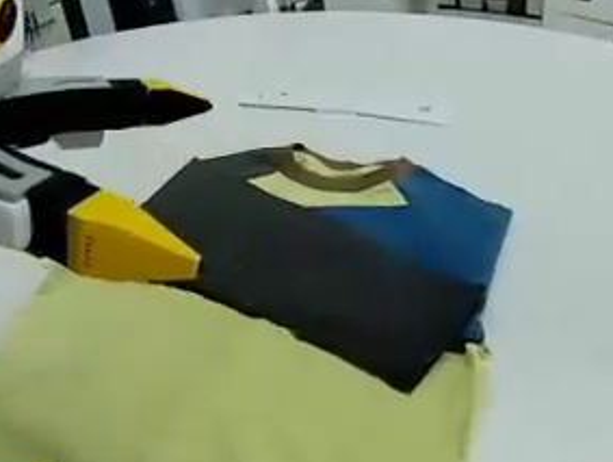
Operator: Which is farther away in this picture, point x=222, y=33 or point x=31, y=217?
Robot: Point x=222, y=33
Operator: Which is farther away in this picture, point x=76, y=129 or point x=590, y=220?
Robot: Point x=590, y=220
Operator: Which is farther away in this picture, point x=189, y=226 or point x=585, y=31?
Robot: Point x=585, y=31
